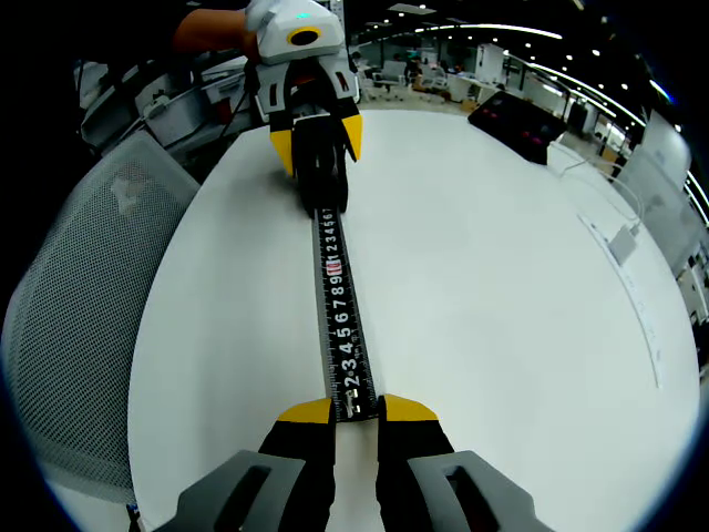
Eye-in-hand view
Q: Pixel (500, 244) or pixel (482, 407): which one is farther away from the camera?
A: pixel (500, 244)
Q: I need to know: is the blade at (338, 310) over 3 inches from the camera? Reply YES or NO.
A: YES
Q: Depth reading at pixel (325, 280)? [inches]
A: 6.4
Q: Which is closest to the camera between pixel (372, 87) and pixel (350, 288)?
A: pixel (350, 288)
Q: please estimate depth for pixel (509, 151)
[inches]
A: 12.4
